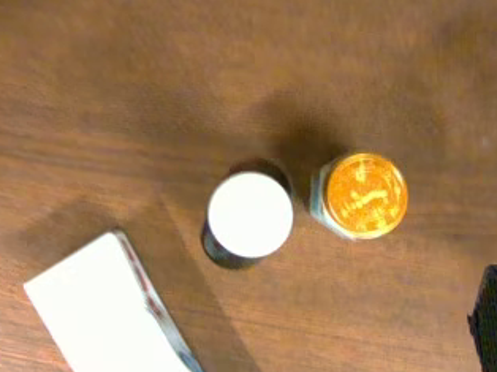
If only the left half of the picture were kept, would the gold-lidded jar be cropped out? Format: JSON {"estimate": "yes"}
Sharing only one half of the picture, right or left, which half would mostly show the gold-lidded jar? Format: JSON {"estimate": "right"}
